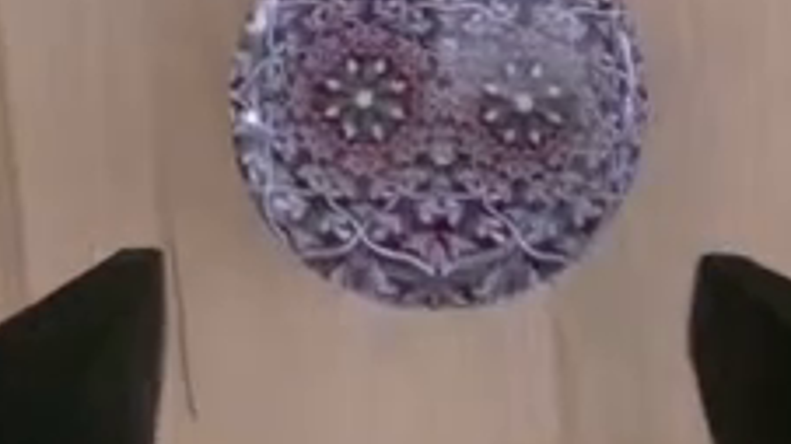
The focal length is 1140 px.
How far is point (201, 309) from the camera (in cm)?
20.1
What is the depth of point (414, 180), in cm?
16.3
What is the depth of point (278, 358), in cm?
20.3
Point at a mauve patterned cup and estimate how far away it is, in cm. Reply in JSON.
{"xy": [442, 96], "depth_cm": 16.2}
